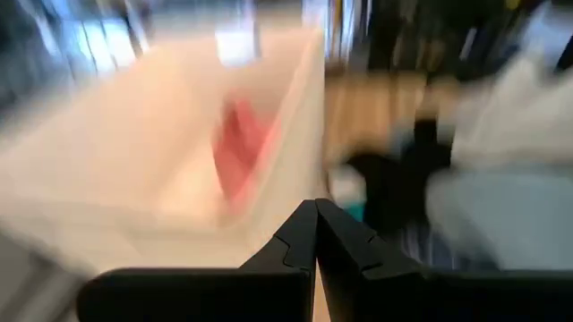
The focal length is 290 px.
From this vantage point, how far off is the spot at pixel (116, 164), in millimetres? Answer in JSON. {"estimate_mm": 391}
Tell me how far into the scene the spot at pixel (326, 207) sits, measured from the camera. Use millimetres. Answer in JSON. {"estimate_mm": 95}
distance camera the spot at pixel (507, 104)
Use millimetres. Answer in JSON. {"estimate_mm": 331}
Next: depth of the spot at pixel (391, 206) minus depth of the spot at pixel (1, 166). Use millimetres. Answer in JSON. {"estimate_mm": 132}
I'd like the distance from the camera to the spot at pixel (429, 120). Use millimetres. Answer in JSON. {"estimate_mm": 430}
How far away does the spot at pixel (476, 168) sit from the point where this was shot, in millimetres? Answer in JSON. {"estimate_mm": 310}
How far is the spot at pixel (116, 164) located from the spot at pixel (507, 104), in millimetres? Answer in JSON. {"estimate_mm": 494}
